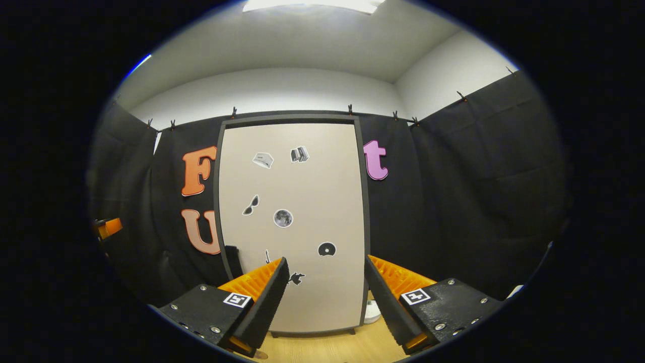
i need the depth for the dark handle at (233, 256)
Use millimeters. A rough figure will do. 354
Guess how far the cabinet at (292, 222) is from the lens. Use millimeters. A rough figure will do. 405
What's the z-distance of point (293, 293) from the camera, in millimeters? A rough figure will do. 376
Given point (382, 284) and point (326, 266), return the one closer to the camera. point (382, 284)
